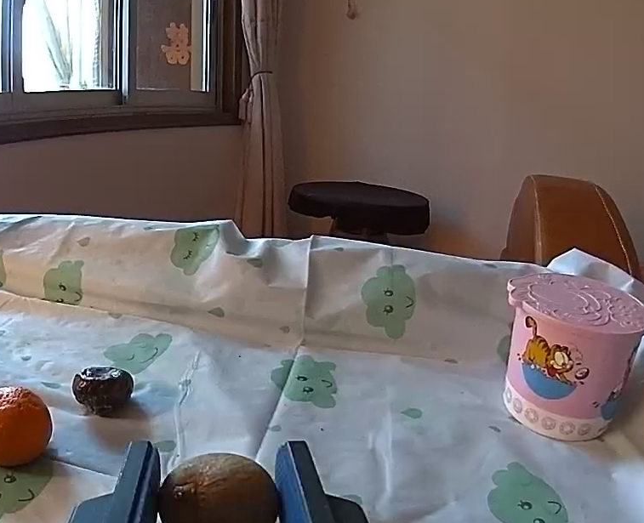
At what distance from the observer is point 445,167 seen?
2.417 meters

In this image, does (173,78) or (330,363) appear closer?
(330,363)

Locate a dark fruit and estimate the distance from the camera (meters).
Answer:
(103, 390), 0.274 meters

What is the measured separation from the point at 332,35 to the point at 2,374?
8.273ft

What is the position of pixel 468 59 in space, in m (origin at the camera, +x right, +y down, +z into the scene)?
(0.714, -0.943, 2.259)

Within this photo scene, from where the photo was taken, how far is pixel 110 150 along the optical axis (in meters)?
1.729

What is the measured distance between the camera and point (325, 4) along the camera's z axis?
2452 millimetres

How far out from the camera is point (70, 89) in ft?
5.296

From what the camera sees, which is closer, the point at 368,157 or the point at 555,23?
the point at 555,23

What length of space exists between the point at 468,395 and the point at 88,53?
6.118 feet

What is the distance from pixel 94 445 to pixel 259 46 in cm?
231.4

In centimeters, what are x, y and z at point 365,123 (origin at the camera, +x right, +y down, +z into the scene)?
(23.0, -67.7, 252.2)

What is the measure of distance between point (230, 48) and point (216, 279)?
85.46 inches

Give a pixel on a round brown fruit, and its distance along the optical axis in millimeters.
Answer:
(218, 505), 100 millimeters

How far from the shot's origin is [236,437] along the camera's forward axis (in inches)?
10.63

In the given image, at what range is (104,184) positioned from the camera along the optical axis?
5.666ft

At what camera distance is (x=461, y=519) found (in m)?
0.230

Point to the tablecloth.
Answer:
(420, 501)

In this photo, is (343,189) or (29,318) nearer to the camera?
(29,318)

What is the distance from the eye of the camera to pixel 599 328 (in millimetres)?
280
